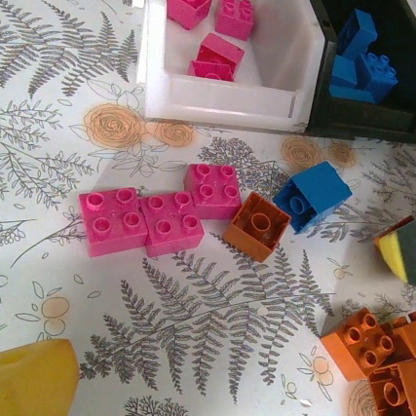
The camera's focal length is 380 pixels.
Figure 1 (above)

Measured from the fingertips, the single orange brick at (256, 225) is 0.158 metres away.
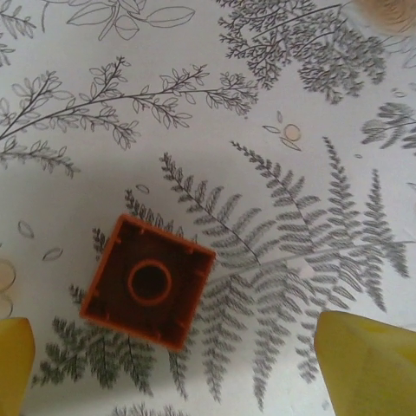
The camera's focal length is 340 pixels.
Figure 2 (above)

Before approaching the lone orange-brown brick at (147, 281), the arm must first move 0.008 metres to the left and 0.004 metres up.
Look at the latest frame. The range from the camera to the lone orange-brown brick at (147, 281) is 0.107 metres.
